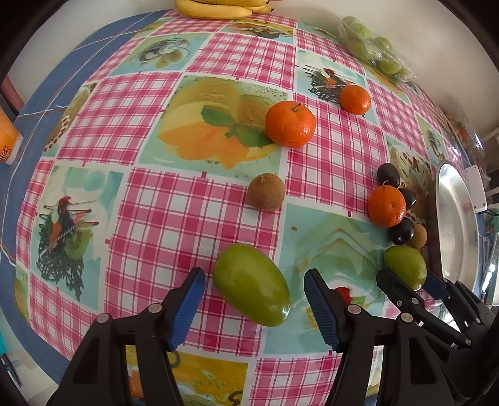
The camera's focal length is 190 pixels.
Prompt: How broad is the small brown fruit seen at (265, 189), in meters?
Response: 0.024

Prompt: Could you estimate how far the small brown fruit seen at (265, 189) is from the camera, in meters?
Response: 0.118

